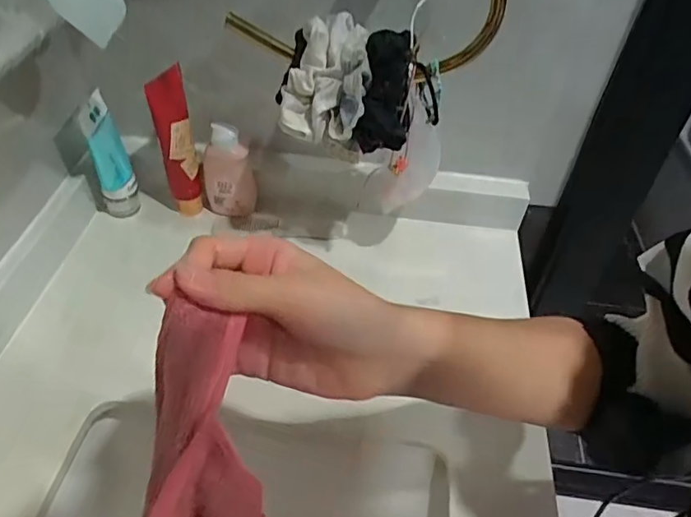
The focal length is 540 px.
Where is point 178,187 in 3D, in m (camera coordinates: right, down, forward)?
(-0.183, -0.077, 0.591)

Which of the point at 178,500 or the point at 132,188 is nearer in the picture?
the point at 178,500

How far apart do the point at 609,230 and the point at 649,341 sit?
35.1 centimetres

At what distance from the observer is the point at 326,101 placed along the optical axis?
431mm

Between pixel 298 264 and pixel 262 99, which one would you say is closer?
pixel 298 264

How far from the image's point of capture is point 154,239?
0.60 m

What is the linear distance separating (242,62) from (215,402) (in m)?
0.41

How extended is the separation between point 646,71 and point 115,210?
1.862 ft

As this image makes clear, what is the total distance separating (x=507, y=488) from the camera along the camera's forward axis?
16.89 inches

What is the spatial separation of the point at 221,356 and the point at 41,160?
1.366 ft

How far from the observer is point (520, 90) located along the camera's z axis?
57.1cm

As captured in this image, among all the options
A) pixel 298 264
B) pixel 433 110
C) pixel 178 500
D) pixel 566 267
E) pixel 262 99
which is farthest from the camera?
pixel 566 267

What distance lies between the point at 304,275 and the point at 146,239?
0.41 metres

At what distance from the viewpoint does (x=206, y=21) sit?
524 mm

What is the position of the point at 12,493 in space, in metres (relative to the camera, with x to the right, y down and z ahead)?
(-0.251, 0.178, 0.409)

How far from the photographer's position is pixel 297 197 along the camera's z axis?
2.041 ft

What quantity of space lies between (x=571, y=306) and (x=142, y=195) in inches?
21.35

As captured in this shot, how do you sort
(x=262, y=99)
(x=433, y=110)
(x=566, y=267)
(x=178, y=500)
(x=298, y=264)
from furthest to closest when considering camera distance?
(x=566, y=267), (x=262, y=99), (x=433, y=110), (x=298, y=264), (x=178, y=500)

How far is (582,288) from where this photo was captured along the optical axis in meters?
0.67

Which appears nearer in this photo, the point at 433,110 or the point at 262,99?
the point at 433,110

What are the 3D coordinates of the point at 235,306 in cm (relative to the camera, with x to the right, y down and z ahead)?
(-4.8, 2.1, 23.5)

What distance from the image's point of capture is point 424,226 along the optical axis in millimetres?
642

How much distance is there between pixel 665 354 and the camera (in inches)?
12.10
